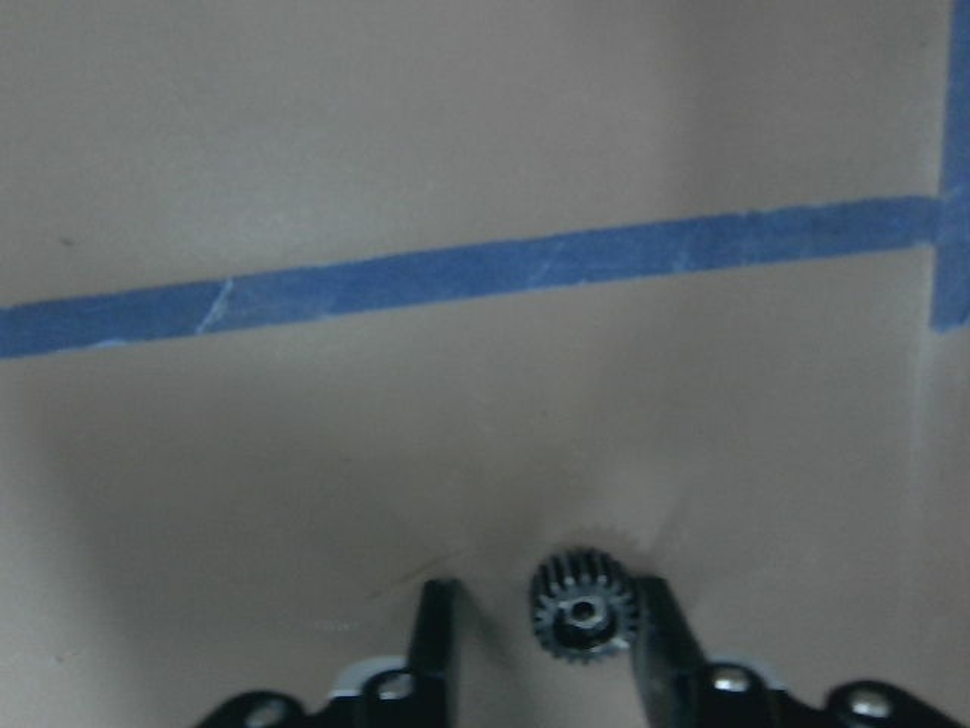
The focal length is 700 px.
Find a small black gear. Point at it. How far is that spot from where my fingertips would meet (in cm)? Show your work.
Where the fingertips would meet: at (543, 619), depth ≈ 16.0 cm
Small black gear: at (584, 605), depth ≈ 14.9 cm
Forward = object depth - fingertip depth = 14.9 - 16.0 = -1.1 cm
Right of the fingertips ≈ 0.8 cm
Down from the fingertips ≈ -0.7 cm
Straight-line distance = √(forward² + right² + down²) = √((-1.1)² + 0.8² + (-0.7)²) = 1.5 cm
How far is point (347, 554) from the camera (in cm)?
14.9
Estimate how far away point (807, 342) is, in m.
0.136
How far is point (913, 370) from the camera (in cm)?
13.8
